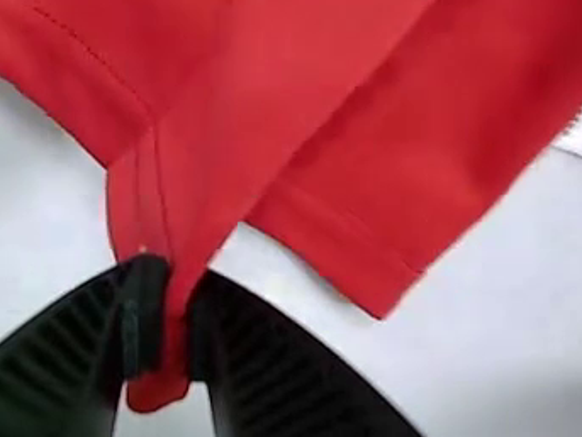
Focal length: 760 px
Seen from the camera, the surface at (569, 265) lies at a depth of 9.5 inches.
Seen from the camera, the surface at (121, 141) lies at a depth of 8.2 inches.
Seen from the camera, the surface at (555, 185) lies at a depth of 9.0 inches.
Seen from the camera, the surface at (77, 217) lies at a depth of 8.6 inches.
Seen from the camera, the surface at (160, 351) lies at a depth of 5.0 inches.
